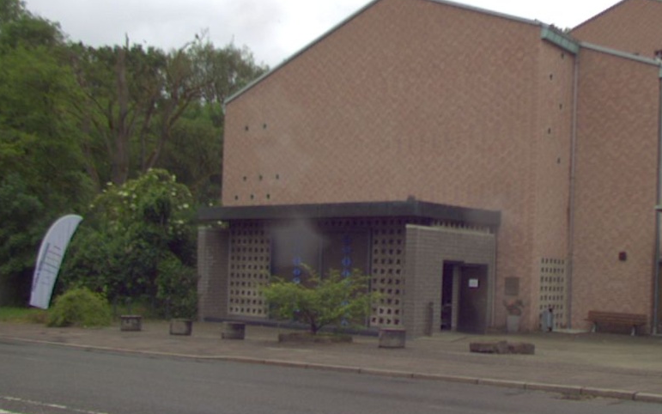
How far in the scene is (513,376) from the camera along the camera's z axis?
45.0 feet

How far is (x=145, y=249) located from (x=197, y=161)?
2349 cm

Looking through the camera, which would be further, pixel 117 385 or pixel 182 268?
pixel 182 268

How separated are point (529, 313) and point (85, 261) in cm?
1621

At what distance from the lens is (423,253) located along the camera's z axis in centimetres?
2481

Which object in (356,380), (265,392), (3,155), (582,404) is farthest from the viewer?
(3,155)

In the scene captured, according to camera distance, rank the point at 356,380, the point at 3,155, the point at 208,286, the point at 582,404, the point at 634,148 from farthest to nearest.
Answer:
the point at 3,155
the point at 208,286
the point at 634,148
the point at 356,380
the point at 582,404

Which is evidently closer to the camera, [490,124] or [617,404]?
[617,404]

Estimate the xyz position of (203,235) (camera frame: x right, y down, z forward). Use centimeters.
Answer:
(-452, 102, 3075)

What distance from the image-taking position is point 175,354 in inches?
744

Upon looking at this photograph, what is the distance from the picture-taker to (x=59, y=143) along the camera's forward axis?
3696 cm

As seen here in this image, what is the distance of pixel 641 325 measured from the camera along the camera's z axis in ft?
89.4

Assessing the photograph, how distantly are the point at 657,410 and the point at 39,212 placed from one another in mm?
28893

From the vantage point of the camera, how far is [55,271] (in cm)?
3010

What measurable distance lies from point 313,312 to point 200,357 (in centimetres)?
366

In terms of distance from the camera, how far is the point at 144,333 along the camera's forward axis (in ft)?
82.1

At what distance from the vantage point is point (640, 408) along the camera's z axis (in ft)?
34.2

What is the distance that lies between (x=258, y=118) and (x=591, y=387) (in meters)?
25.7

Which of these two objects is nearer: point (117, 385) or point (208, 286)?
point (117, 385)

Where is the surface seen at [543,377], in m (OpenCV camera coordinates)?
(3.44, 2.66, 13.51)

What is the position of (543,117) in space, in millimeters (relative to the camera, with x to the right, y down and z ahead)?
(7025, -2866, 28042)

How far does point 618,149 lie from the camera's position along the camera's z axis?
28.3 meters

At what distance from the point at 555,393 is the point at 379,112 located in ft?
68.3
